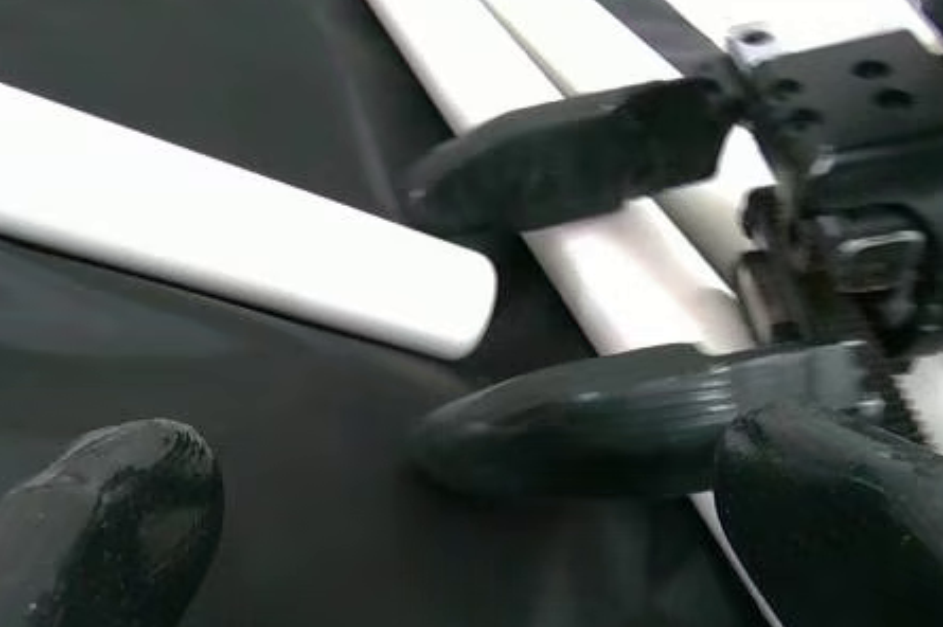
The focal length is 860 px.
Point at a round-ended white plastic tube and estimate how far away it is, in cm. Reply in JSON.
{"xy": [117, 204], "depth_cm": 15.2}
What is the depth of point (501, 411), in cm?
13.3
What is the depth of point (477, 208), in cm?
19.3
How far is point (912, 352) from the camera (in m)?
0.150
